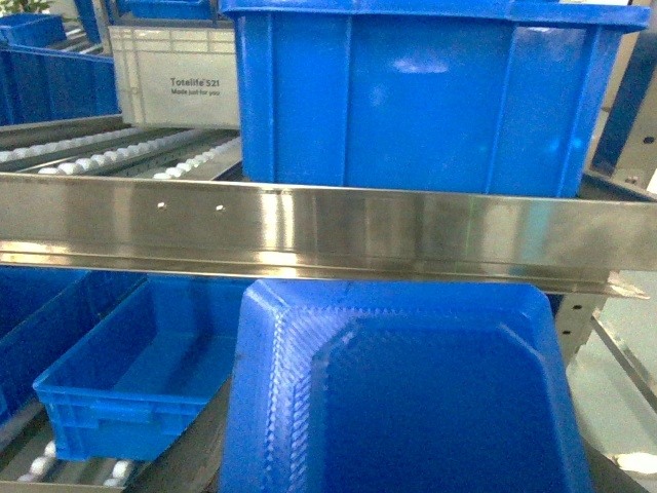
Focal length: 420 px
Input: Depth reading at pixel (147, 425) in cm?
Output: 69.3
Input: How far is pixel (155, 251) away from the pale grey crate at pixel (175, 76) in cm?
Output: 72.8
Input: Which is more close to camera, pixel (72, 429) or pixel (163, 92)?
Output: pixel (72, 429)
